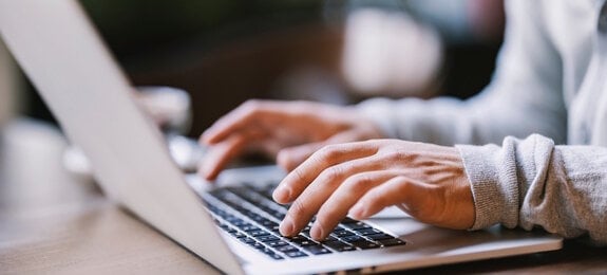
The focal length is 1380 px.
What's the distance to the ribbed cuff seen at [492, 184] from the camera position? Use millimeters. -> It's roughly 1078 millimeters from the lens.
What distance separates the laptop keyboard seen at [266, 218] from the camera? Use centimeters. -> Roughly 117 centimeters from the viewpoint.
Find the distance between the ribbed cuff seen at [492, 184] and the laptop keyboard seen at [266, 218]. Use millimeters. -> 205 millimeters or so.
